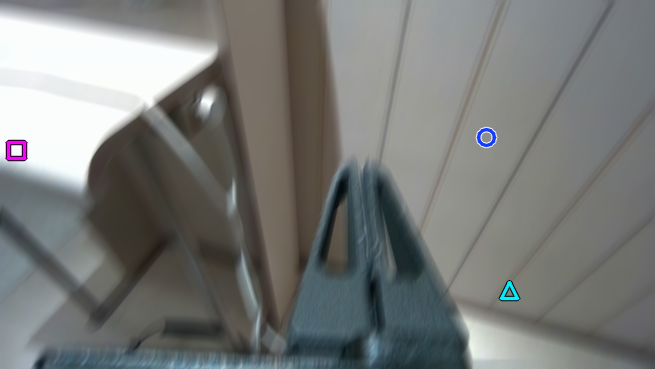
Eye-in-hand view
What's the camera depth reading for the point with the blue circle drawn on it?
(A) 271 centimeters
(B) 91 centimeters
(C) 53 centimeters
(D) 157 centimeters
C
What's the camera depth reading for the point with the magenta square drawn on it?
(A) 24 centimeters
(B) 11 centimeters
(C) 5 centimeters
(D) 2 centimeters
A
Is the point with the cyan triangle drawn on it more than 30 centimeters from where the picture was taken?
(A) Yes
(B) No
A
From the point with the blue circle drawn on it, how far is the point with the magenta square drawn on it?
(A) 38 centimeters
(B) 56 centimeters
B
